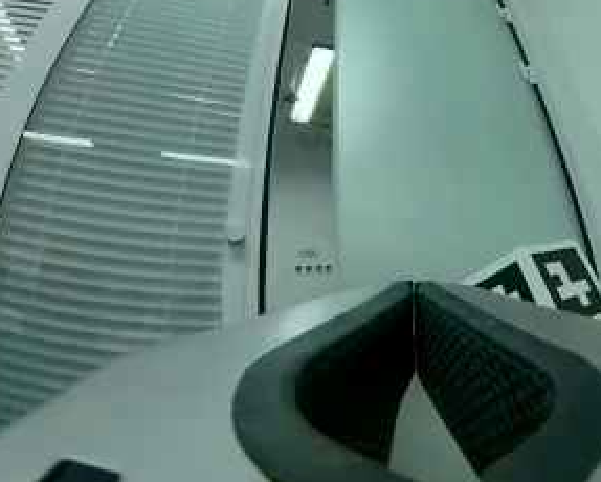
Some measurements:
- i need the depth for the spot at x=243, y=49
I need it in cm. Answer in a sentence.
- The estimated depth of the spot at x=243, y=49 from the camera is 59.6 centimeters.
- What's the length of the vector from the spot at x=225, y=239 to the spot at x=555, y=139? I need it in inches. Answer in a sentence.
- The 3D distance between the spot at x=225, y=239 and the spot at x=555, y=139 comes to 36.4 inches.
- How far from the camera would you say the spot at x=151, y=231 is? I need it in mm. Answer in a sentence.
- The spot at x=151, y=231 has a depth from the camera of 529 millimeters.
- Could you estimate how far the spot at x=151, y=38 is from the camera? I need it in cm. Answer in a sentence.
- Along the camera's viewing axis, the spot at x=151, y=38 is 56.5 centimeters out.
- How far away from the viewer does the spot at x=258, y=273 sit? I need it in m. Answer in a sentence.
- The depth of the spot at x=258, y=273 is 0.534 meters.
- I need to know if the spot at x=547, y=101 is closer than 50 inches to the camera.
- Yes
